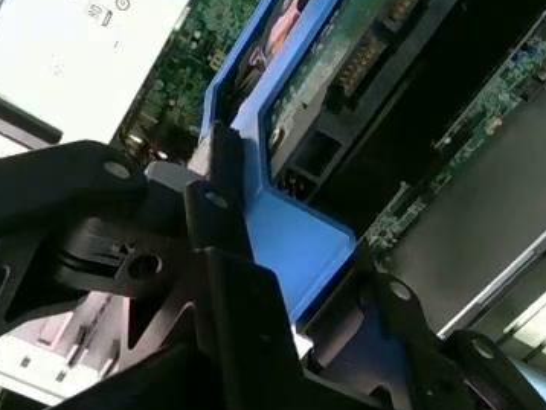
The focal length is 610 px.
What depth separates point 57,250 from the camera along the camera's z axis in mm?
98

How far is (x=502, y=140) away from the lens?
466mm

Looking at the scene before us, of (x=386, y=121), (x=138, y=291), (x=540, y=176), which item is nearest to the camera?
(x=138, y=291)

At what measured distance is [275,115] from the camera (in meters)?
0.156

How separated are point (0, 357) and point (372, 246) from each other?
392mm

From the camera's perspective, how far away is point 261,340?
0.082 meters

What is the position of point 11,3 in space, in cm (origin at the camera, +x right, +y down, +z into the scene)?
(-12.4, -9.5, 28.1)

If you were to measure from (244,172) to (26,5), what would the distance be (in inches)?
7.89

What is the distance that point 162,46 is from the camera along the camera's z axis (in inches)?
11.69

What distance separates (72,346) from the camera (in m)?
0.570

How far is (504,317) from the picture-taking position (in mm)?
368

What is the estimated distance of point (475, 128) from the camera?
1.565 ft

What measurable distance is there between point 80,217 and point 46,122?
23.8cm

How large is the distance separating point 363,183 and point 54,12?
0.215 metres

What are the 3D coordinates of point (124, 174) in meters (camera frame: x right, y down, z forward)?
(-0.027, -0.005, 0.107)

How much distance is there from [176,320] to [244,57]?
5.85 inches

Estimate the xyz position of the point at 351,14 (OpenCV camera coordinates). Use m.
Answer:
(0.017, -0.042, 0.136)

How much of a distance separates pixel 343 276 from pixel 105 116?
0.215 m

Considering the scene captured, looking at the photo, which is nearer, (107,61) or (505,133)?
(107,61)

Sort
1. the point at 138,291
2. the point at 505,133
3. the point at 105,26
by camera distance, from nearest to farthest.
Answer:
the point at 138,291 → the point at 105,26 → the point at 505,133

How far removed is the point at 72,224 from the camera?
97 mm

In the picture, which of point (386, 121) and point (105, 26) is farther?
point (105, 26)

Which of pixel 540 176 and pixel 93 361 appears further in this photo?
pixel 93 361
